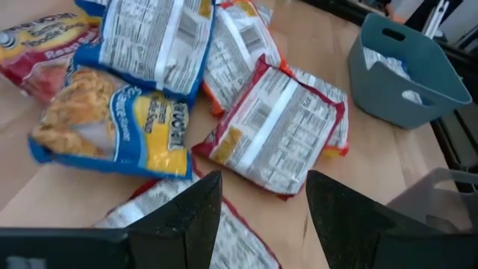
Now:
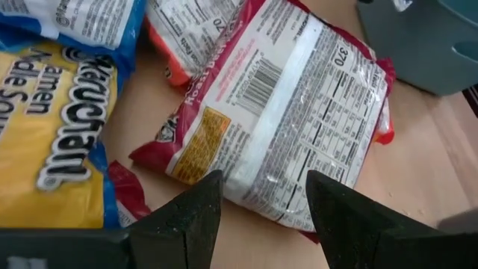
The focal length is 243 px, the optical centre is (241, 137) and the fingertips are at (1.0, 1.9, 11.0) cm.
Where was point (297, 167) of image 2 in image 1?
[276, 158]
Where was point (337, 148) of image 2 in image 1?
[300, 151]
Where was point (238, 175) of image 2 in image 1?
[244, 160]
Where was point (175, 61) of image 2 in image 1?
[216, 101]
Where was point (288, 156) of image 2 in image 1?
[271, 153]
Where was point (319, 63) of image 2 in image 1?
[294, 105]
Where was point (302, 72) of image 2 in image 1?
[283, 110]
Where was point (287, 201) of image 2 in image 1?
[269, 175]
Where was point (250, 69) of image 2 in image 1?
[255, 107]
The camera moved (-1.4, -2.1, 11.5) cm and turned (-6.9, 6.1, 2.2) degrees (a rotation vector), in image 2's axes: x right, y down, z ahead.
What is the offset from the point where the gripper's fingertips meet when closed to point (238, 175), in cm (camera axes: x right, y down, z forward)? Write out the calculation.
In image 1: (244, 160)
Lens distortion: small
With the camera's turn undone = (244, 160) rotated by (6.9, -6.1, -2.2) degrees = (218, 131)
Shift in y = 131 - 175 = -44 px
Pixels from centre = 131 - 137 = -6 px
Depth = (focal length * move down - pixels from centre * move ahead) / shift = (243 * (-2.1) - (-6) * 11.5) / (-44) = (-510.3 - (-69)) / (-44) = -441.3 / (-44) = 10.0 cm
Right of the camera = (x - centre x) * depth / focal length = (238 - 241) * 10.0 / 243 = -0.1 cm
Down from the camera = (y - centre y) * depth / focal length = (175 - 137) * 10.0 / 243 = 1.6 cm
From the fingertips = (right, down, depth) - fingertips = (-0.1, 1.6, 10.0) - (1.0, 1.9, 11.0) = (-1.1, -0.3, -1.0) cm
Would closing now pinch that exact spot? yes
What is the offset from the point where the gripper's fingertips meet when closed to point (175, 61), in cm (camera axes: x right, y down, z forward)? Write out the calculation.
In image 1: (216, 101)
Lens distortion: small, but there's too little parallax to triangulate reliably
Depth ~ 14.8 cm
Right of the camera = (x - centre x) * depth / focal length = (175 - 241) * 14.8 / 243 = -4.0 cm
Down from the camera = (y - centre y) * depth / focal length = (61 - 137) * 14.8 / 243 = -4.6 cm
From the fingertips = (right, down, depth) - fingertips = (-4.0, -4.6, 14.8) - (1.0, 1.9, 11.0) = (-5.0, -6.5, 3.8) cm
Would closing now pinch that exact spot? no
